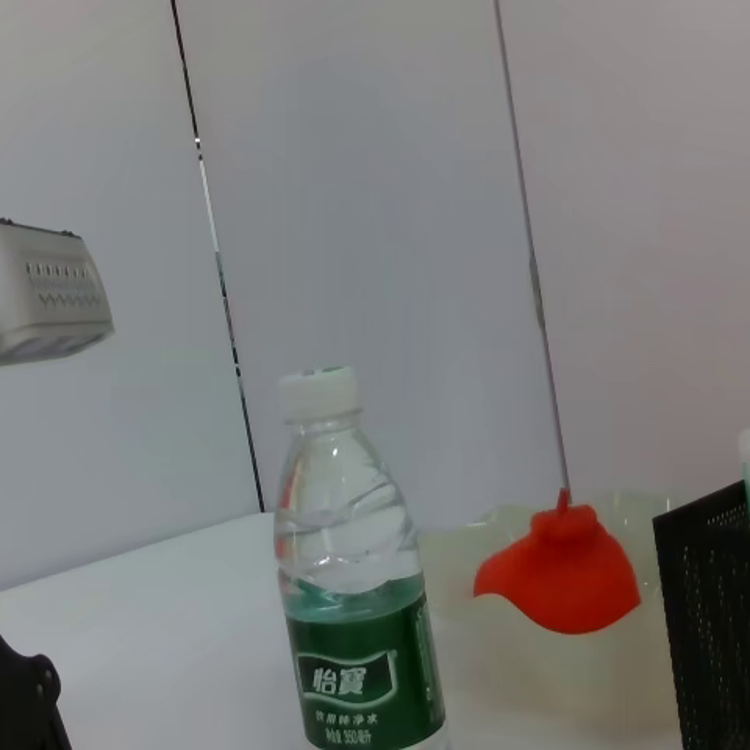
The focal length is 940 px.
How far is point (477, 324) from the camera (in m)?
0.71
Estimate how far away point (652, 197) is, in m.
0.57
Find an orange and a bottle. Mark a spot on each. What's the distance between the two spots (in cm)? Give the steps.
Orange: at (566, 572), depth ≈ 50.1 cm
Bottle: at (355, 624), depth ≈ 37.4 cm
Gap in the image plane ≈ 12.2 cm
Depth gap = 50.1 − 37.4 = 12.7 cm
Distance = √(gap in the image plane² + depth gap²) = √(12.2² + 12.7²) = 17.6 cm
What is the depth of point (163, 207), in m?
0.95
